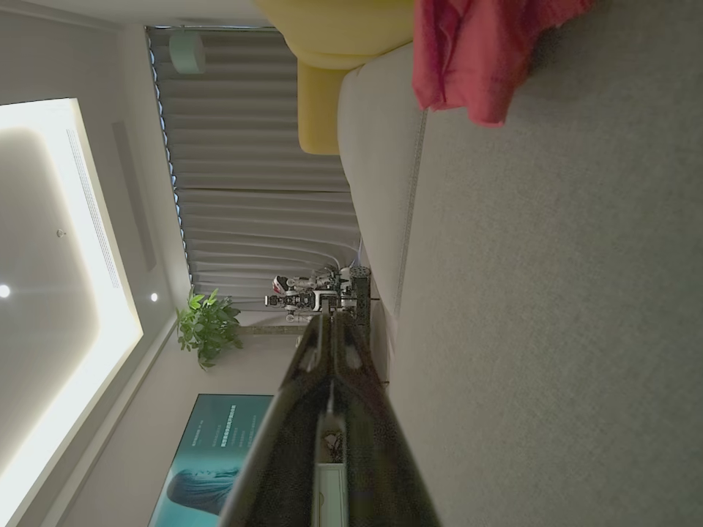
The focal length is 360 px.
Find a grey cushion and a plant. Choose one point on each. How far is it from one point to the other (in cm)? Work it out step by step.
Grey cushion: pixel (594, 361), depth ≈ 16.1 cm
Plant: pixel (207, 324), depth ≈ 394.2 cm
Difference across the image ≈ 146.1 cm
Depth difference = 394.2 − 16.1 = 378.1 cm
Total distance = √(difference across the image² + depth difference²) = √(146.1² + 378.1²) = 405.3 cm
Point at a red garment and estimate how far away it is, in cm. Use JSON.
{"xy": [474, 34], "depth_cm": 16.2}
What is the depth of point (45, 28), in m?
2.467
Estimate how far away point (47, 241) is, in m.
2.630
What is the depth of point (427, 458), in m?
0.372
